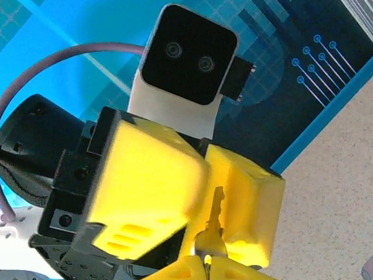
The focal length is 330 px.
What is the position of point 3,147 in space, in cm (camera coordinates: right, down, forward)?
(-11.5, 0.5, 21.3)

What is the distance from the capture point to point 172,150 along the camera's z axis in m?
0.094

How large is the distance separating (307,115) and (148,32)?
1.382 ft

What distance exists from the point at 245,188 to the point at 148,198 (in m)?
0.028

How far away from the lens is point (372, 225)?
450 mm

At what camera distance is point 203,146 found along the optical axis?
0.153 metres

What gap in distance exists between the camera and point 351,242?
458 millimetres

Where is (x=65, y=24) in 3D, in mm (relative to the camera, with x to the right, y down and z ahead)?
(-243, -231, 680)

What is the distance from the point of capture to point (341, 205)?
1.711ft

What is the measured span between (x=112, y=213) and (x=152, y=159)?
0.76 inches

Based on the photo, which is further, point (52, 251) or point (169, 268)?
point (52, 251)

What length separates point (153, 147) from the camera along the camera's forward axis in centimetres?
9.6

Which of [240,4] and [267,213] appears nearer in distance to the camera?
[267,213]

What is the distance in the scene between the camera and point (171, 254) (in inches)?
5.95

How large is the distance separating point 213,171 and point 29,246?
0.235 metres

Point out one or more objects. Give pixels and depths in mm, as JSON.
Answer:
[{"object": "key", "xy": [213, 230], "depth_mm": 103}]

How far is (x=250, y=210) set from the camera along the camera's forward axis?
9.1 cm

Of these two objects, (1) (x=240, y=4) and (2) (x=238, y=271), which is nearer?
(2) (x=238, y=271)
